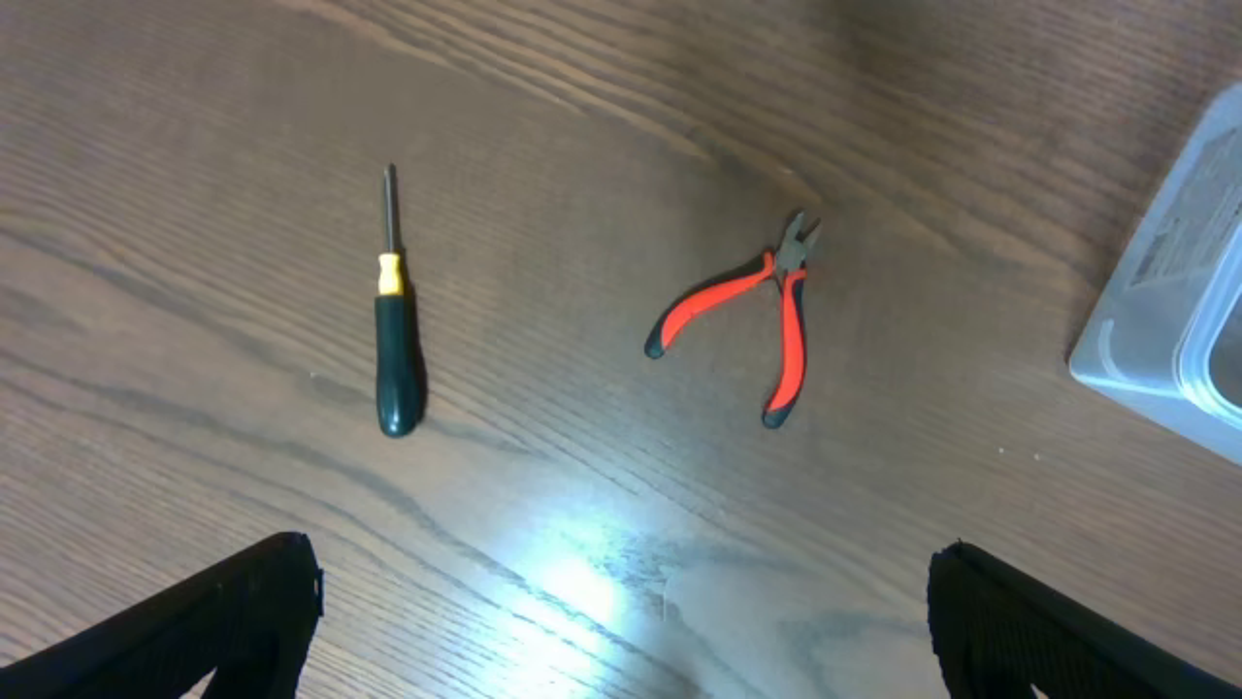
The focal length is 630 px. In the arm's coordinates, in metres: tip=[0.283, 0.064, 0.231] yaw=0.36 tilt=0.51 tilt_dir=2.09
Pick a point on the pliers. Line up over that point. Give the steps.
Pliers: pixel (779, 265)
Spot straight below the gripper: (663, 435)
Offset right in the picture ≈ 0.059 m
Offset up in the picture ≈ 0.090 m
Picture right, in the arm's axes = (cos(yaw), sin(yaw)) = (cos(0.36), sin(0.36)) = (0.936, 0.352)
Picture up, in the arm's axes = (-sin(yaw), cos(yaw)) = (-0.352, 0.936)
Move = offset right * picture right + offset up * picture up = 0.059 * (0.936, 0.352) + 0.090 * (-0.352, 0.936) = (0.024, 0.105) m
New position = tip + move = (0.283, 0.064) + (0.024, 0.105) = (0.307, 0.169) m
Distance to move = sqrt(0.024^2 + 0.105^2) = 0.108 m
Already lined up (within 0.02 m)? 0.108 >= 0.02, so no
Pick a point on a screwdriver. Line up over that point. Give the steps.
Screwdriver: pixel (398, 391)
Spot straight below the gripper: (663, 435)
Offset right in the picture ≈ -0.141 m
Offset up in the picture ≈ 0.023 m
Picture right, in the arm's axes = (cos(yaw), sin(yaw)) = (cos(0.36), sin(0.36)) = (0.936, 0.352)
Picture up, in the arm's axes = (-sin(yaw), cos(yaw)) = (-0.352, 0.936)
Move = offset right * picture right + offset up * picture up = -0.141 * (0.936, 0.352) + 0.023 * (-0.352, 0.936) = (-0.140, -0.028) m
New position = tip + move = (0.283, 0.064) + (-0.140, -0.028) = (0.143, 0.036) m
Distance to move = sqrt((-0.140)^2 + (-0.028)^2) = 0.143 m
Already lined up (within 0.02 m)? 0.143 >= 0.02, so no
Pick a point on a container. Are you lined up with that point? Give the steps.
Container: pixel (1157, 352)
Spot straight below the gripper: (663, 435)
Offset right in the picture ≈ 0.198 m
Offset up in the picture ≈ 0.042 m
Picture right, in the arm's axes = (cos(yaw), sin(yaw)) = (cos(0.36), sin(0.36)) = (0.936, 0.352)
Picture up, in the arm's axes = (-sin(yaw), cos(yaw)) = (-0.352, 0.936)
Move = offset right * picture right + offset up * picture up = 0.198 * (0.936, 0.352) + 0.042 * (-0.352, 0.936) = (0.171, 0.109) m
New position = tip + move = (0.283, 0.064) + (0.171, 0.109) = (0.454, 0.173) m
Distance to move = sqrt(0.171^2 + 0.109^2) = 0.203 m
Lined up (within 0.02 m)? 0.203 >= 0.02, so no
